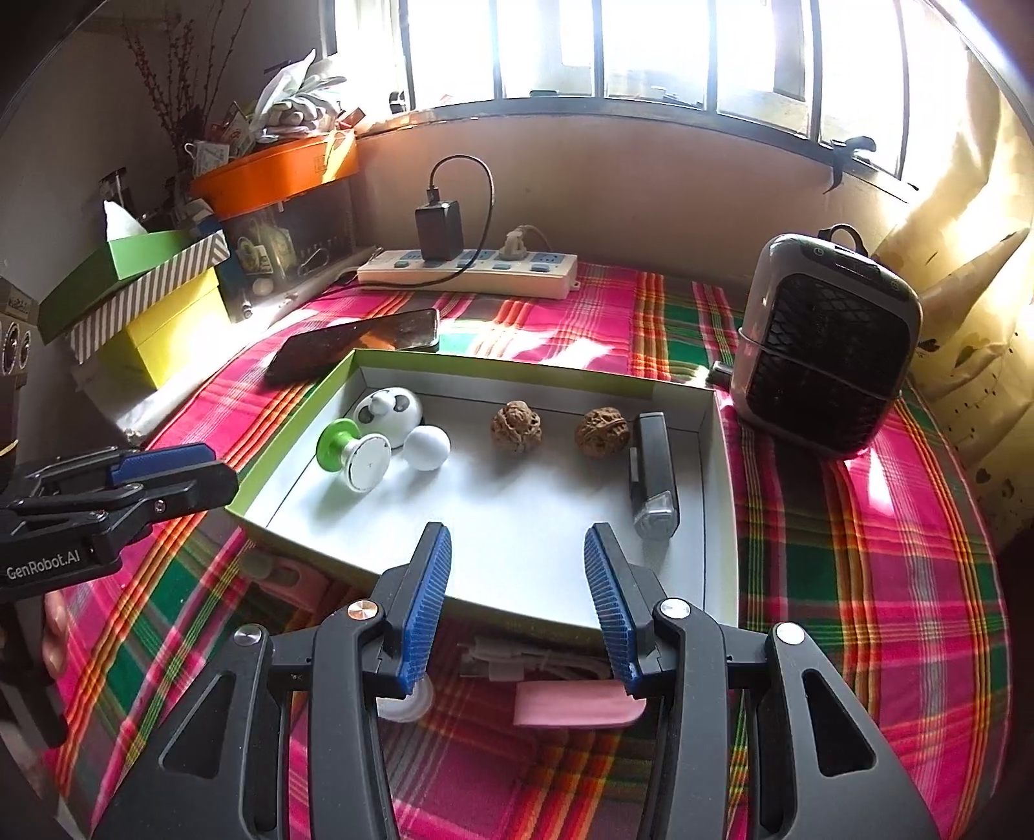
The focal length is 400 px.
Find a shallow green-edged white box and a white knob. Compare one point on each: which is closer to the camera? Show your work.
Shallow green-edged white box: at (724, 492), depth ~ 16.6 cm
White knob: at (427, 448), depth ~ 21.1 cm
Comparison: 16.6 < 21.1
Closer to the camera: shallow green-edged white box
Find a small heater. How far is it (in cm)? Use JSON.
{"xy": [828, 369], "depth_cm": 17.4}
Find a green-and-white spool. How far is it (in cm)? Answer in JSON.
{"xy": [353, 453], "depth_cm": 19.2}
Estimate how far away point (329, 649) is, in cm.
6.3
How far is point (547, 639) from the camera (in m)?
0.140
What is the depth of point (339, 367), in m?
0.245
